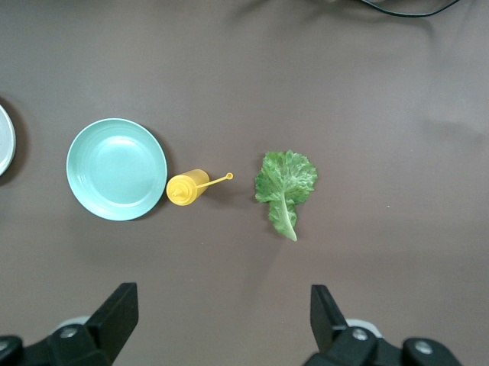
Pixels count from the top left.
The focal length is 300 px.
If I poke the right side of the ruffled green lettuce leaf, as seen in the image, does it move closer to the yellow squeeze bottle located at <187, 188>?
yes
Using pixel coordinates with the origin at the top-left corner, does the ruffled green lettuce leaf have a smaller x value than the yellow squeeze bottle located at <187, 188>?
no
